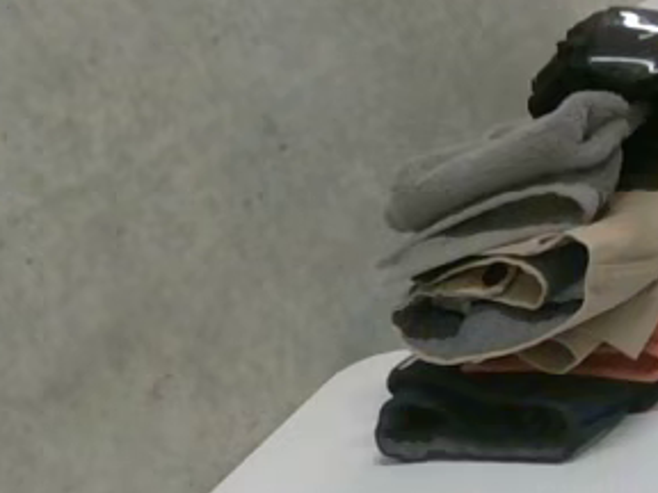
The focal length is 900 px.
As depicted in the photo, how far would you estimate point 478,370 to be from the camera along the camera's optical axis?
655 millimetres

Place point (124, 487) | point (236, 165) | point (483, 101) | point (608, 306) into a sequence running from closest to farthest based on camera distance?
point (608, 306), point (124, 487), point (236, 165), point (483, 101)

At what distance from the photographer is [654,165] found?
58.4cm

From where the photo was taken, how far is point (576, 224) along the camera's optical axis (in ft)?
1.80

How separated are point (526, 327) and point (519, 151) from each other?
0.368ft

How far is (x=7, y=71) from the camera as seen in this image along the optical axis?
777 millimetres

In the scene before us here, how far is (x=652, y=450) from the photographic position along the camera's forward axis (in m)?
0.55

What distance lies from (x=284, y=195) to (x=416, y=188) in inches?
16.38

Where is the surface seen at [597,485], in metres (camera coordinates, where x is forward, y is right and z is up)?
(0.546, 0.160, -0.141)

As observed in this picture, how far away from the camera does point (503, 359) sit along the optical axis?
0.63 m

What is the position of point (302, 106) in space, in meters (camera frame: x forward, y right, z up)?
(1.062, -0.031, 0.169)

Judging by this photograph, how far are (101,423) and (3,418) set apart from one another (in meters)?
0.09

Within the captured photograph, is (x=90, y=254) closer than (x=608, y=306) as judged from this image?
No

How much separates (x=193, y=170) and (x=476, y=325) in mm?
412

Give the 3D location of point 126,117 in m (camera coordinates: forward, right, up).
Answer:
(0.865, -0.196, 0.126)

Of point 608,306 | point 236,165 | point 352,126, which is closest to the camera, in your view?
point 608,306

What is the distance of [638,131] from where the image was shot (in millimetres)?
582

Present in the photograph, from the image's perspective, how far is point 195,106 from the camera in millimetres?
935

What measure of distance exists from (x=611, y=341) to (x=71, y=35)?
56.3cm

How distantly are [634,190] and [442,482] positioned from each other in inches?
9.46

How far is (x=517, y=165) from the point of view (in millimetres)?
555

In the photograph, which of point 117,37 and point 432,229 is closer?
point 432,229

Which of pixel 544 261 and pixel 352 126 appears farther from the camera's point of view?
pixel 352 126
